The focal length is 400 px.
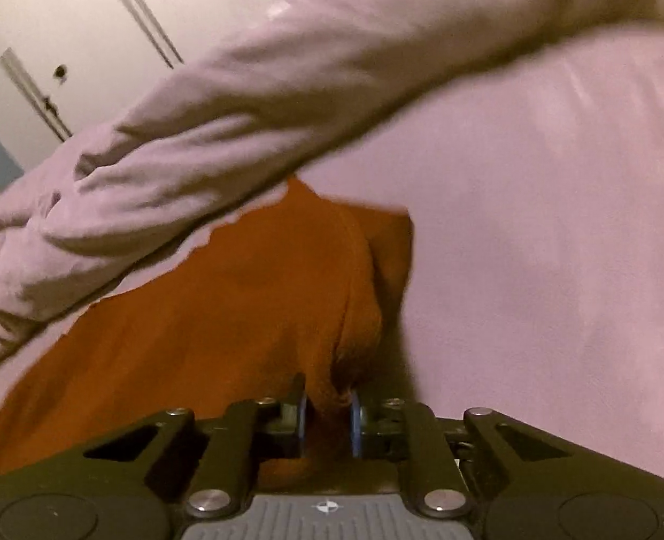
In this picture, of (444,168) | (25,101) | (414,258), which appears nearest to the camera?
(414,258)

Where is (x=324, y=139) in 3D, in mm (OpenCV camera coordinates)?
(-7, -127, 376)

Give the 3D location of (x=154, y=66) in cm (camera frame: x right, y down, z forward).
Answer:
(-92.8, -109.1, 176.4)

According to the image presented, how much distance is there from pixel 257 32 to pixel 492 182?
0.277m

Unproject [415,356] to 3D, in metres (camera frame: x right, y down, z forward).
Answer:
(0.041, 0.041, 0.187)

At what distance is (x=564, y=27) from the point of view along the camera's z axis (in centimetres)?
33.2

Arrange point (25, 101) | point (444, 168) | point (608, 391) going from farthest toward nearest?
point (25, 101), point (444, 168), point (608, 391)

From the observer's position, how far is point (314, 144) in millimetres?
377

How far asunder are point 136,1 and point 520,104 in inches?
82.23

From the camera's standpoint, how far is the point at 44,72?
1.600 m

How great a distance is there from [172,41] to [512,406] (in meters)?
2.189

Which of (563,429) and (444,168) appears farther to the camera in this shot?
(444,168)

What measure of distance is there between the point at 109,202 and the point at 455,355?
41.5cm

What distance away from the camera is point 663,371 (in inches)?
4.57

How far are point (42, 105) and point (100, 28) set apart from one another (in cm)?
58.3

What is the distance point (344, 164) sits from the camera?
34.8 centimetres

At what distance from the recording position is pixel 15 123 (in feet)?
5.649

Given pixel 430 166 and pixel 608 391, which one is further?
pixel 430 166

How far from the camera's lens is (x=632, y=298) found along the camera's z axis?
14.5 cm

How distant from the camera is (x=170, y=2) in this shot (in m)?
1.567

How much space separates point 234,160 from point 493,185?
0.249 m

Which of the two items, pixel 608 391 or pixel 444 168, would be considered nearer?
pixel 608 391

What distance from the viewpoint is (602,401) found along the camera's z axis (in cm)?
12.4
